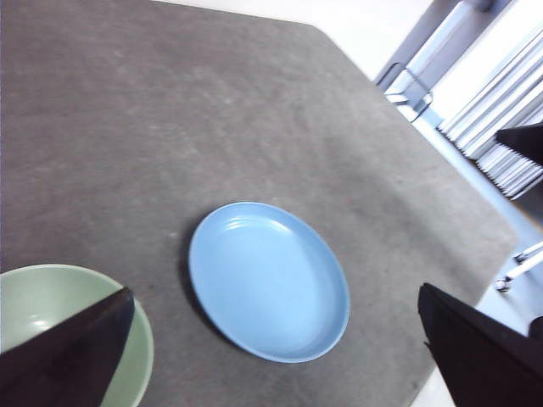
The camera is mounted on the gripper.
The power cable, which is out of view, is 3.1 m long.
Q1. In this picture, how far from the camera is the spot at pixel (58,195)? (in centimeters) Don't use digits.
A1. Forty centimetres.

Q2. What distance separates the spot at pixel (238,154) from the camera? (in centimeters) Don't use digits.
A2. Fifty-nine centimetres.

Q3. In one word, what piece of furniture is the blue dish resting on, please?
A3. Table

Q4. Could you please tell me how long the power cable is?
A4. The power cable is 3.1 m long.

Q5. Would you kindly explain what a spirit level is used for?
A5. A spirit level is used to check whether a surface is perfectly horizontal or vertical.

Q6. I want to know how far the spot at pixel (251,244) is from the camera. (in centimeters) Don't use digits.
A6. Forty-seven centimetres.

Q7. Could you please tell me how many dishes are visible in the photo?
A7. Two dishes.

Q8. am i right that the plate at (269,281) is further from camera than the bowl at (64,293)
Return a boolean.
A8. True

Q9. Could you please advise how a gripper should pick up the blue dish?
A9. Please grip it gently by the rim and keep it level while lifting.

